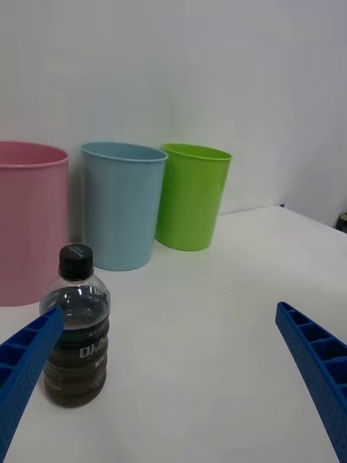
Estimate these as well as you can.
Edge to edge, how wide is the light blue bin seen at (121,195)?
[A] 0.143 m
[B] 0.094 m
[A] 0.143 m
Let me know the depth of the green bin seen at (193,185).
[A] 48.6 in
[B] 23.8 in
[B] 23.8 in
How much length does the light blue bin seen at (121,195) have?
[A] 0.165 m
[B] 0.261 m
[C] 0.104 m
[B] 0.261 m
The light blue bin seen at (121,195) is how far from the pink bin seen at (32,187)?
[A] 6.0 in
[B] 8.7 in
[A] 6.0 in
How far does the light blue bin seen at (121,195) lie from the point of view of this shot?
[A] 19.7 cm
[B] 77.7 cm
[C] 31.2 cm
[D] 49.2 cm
[D] 49.2 cm
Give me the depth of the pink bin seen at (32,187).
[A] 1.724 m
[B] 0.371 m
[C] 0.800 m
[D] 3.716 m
[B] 0.371 m
